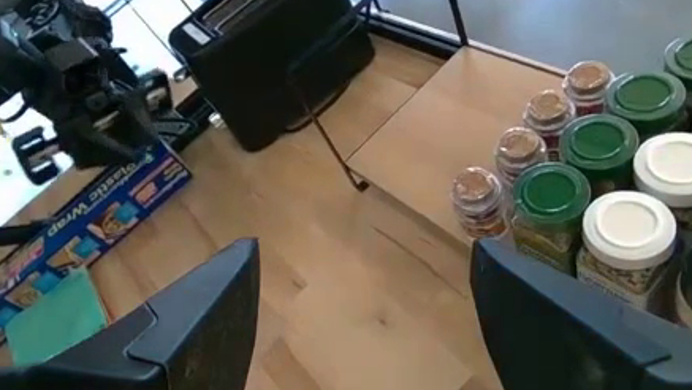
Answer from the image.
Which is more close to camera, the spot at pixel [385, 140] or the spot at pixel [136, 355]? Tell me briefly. The nearer one is the spot at pixel [136, 355].
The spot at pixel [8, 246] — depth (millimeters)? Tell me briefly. Around 704 mm.
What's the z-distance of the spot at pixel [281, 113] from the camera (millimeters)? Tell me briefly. Depth: 667 mm.
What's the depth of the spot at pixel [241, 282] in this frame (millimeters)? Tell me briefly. Depth: 87 mm.
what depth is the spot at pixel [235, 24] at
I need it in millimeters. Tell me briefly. About 585 mm.
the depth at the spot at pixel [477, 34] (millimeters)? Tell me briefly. It's roughly 1897 mm from the lens.
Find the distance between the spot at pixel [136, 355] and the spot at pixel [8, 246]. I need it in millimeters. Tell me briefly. It comes to 791 mm.
